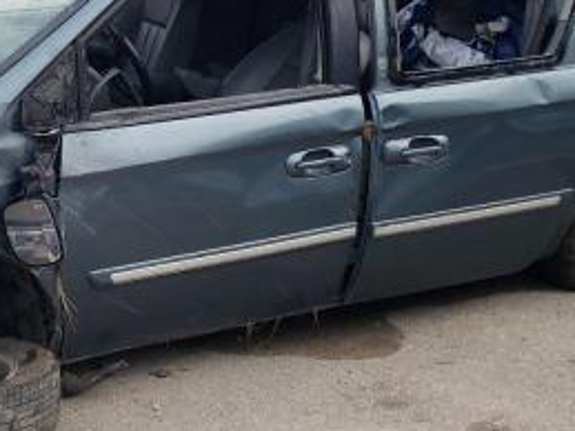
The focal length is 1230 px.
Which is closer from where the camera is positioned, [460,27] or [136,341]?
[136,341]

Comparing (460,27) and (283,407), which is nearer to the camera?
(283,407)

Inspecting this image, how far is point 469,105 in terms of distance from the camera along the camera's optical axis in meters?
4.51

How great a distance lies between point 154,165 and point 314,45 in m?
0.84

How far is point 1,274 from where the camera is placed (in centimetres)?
369

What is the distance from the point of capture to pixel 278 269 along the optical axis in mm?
4147

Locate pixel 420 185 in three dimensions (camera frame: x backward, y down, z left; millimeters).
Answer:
(-4410, -106, -463)

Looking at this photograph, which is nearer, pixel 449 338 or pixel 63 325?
pixel 63 325

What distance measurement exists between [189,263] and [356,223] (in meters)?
0.68

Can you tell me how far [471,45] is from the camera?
16.4ft

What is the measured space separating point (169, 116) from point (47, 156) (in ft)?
1.56

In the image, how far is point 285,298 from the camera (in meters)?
4.26

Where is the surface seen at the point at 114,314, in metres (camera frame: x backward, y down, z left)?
(-3.81, 0.31, 0.54)

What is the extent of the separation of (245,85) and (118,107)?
1.61ft

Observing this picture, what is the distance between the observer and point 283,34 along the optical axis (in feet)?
14.7

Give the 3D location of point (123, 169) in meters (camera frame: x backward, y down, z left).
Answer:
(-3.67, -0.14, 0.49)

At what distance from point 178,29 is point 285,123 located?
0.98 metres

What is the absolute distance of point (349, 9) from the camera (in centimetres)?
424

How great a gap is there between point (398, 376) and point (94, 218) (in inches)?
52.4

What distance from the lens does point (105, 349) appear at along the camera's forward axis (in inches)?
154

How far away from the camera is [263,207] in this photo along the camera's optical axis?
4.00 meters
